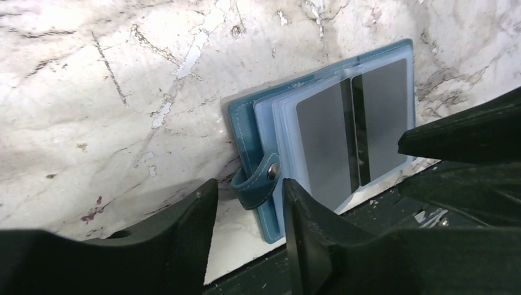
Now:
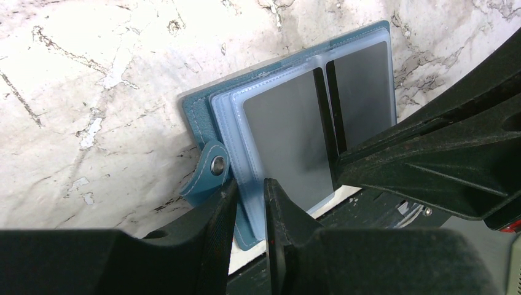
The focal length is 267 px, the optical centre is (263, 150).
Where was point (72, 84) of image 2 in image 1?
[153, 72]
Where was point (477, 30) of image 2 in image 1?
[502, 51]
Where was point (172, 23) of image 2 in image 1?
[235, 27]
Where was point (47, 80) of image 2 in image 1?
[135, 67]
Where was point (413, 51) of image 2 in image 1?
[439, 66]
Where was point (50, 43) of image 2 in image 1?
[142, 38]
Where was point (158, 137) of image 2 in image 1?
[212, 124]
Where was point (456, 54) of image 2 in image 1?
[481, 72]
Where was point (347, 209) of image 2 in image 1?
[367, 211]
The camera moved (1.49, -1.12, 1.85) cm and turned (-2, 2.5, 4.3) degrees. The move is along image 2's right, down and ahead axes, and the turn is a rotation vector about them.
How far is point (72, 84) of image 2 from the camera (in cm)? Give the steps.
In image 1: (153, 72)
Lens distortion: small
With the camera's turn undone = (153, 72) rotated by (2, -2.5, -4.3) degrees = (132, 69)
Shift in x = 132 - 72 = 60 px
Pixels from centre = 132 - 263 = -131 px
Depth = (focal length * move right - pixels from centre * move ahead) / shift = (267 * 1.49 - (-131) * 1.85) / 60 = (397.83 - (-242.35)) / 60 = 640.18 / 60 = 10.7 cm
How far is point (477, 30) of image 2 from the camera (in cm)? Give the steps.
In image 1: (502, 51)
Lens distortion: small
With the camera's turn undone = (502, 51) rotated by (2, -2.5, -4.3) degrees = (477, 27)
Shift in y = 27 - 30 = -3 px, too small to triangulate
Estimated depth ≈ 26.4 cm
